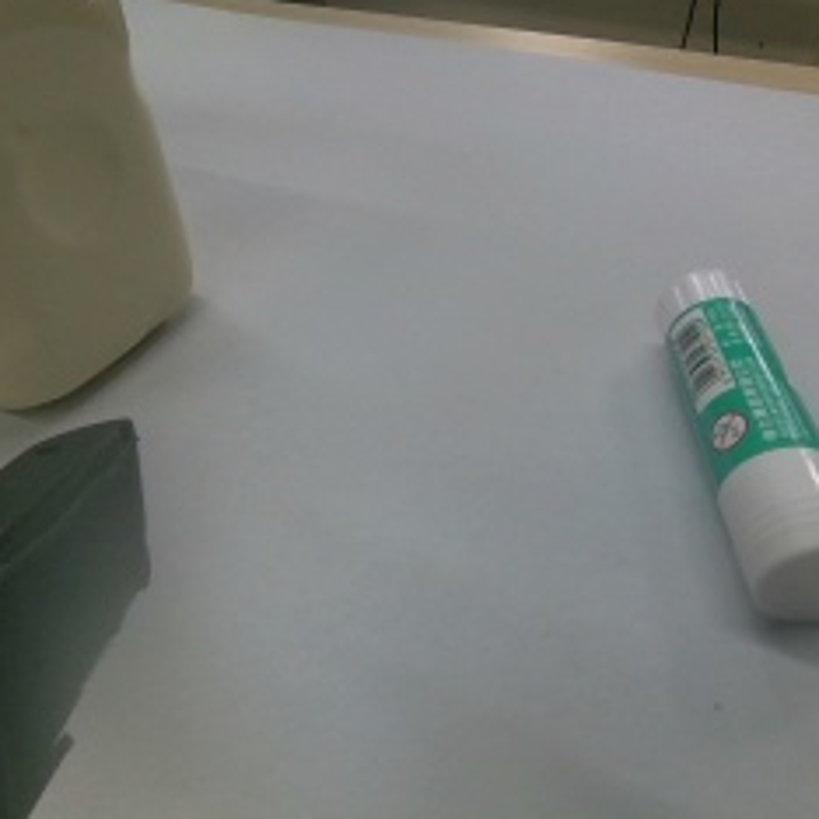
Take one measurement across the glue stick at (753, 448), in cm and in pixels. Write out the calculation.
Actual size: about 2.4 cm
Opposite edges: (708, 463), (818, 428)
Apparent size = sqrt((818 - 708)^2 + (463 - 428)^2) = 115 px
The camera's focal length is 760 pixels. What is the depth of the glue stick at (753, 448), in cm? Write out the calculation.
Distance from the camera = focal length * actual size / apparent size = 760 * 2.4 / 115 = 15.9 cm
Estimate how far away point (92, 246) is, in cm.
20.5
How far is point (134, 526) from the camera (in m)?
0.088
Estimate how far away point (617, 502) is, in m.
0.182
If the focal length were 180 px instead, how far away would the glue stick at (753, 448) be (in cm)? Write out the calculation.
Distance from the camera = focal length * actual size / apparent size = 180 * 2.4 / 115 = 3.8 cm
